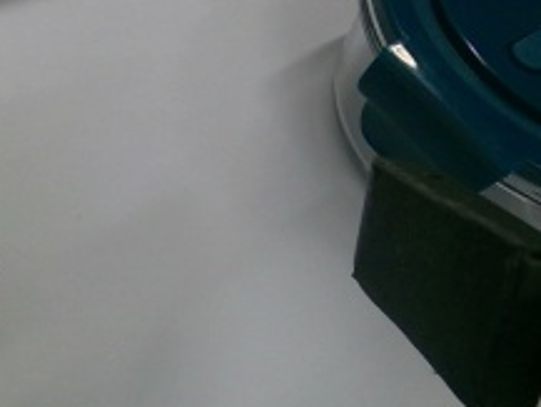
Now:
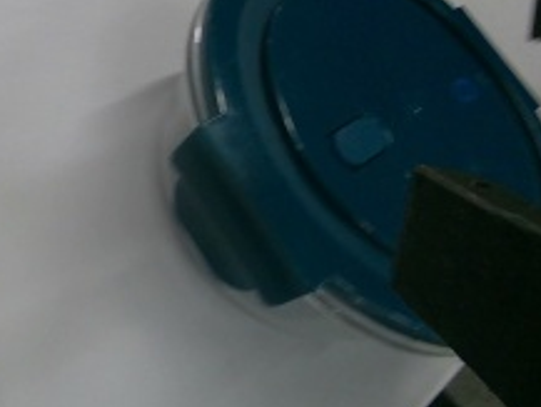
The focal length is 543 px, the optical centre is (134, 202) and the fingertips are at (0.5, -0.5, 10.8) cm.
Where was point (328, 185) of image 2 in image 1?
[513, 87]
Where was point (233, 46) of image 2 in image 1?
out of view
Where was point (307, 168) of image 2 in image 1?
[491, 76]
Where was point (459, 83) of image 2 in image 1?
out of view
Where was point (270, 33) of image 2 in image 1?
out of view
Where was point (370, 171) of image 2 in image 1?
out of view
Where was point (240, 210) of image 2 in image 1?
[429, 116]
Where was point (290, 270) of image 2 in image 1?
[486, 160]
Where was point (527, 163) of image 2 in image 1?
out of view
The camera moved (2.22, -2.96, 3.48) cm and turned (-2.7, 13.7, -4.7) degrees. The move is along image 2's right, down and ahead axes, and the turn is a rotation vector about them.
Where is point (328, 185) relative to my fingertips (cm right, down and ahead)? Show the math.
Match in image 1: (513, 87)
Lens distortion: small
With the camera's turn undone = (513, 87) rotated by (2.7, -13.7, 4.7) degrees = (355, 99)
Shift in y = 99 - 185 = -86 px
Pixels from centre = 99 - 202 = -103 px
Depth = (focal length * move down - pixels from centre * move ahead) / shift = (543 * (-2.96) - (-103) * 3.48) / (-86) = (-1607.28 - (-358.44)) / (-86) = -1248.84 / (-86) = 14.5 cm
Right of the camera = (x - centre x) * depth / focal length = (328 - 134) * 14.5 / 543 = 5.2 cm
Down from the camera = (y - centre y) * depth / focal length = (185 - 202) * 14.5 / 543 = -0.5 cm
Offset = (right, down, depth) - fingertips = (5.2, -0.5, 14.5) - (0.5, -0.5, 10.8) = (4.7, 0.0, 3.7) cm
Between the fingers? no
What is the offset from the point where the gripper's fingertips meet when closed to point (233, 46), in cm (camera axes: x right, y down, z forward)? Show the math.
Match in image 1: out of view, so can't triangulate
Estimated depth: about 15.4 cm
Right of the camera = (x - centre x) * depth / focal length = (233 - 134) * 15.4 / 543 = 2.8 cm
Down from the camera = (y - centre y) * depth / focal length = (46 - 202) * 15.4 / 543 = -4.4 cm
Offset = (right, down, depth) - fingertips = (2.8, -4.4, 15.4) - (0.5, -0.5, 10.8) = (2.3, -3.9, 4.6) cm
Between the fingers? no
